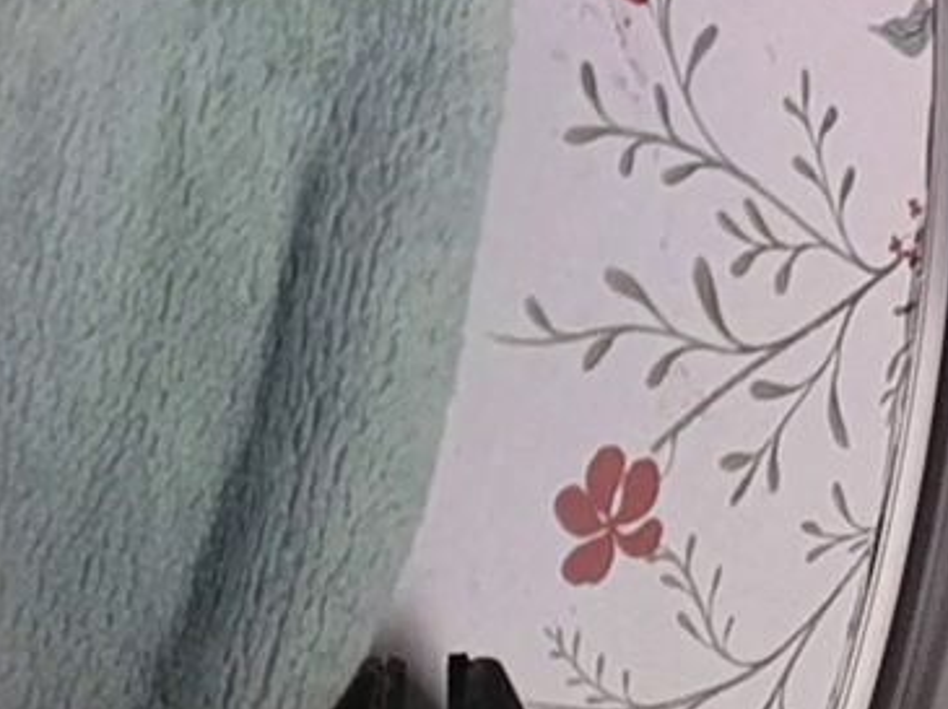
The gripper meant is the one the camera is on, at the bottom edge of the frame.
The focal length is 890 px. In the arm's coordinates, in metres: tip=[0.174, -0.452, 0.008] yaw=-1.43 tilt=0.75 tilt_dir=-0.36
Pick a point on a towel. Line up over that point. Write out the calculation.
Towel: pixel (48, 138)
Going straight down, the gripper lands at: (413, 683)
Offset right in the image ≈ -0.043 m
Offset up in the image ≈ 0.058 m
Image right, in the arm's axes = (cos(yaw), sin(yaw)) = (cos(-1.43), sin(-1.43)) = (0.140, -0.990)
Image up, in the arm's axes = (-sin(yaw), cos(yaw)) = (0.990, 0.140)
Move = offset right × image right + offset up × image up = -0.043 × (0.140, -0.990) + 0.058 × (0.990, 0.140) = (0.051, 0.051) m
Goal = tip + move = (0.174, -0.452) + (0.051, 0.051) = (0.225, -0.401) m
Length of the move = √(0.051² + 0.051²) = 0.072 m
Already lined up (within 0.02 m)? 0.072 ≥ 0.02, so no
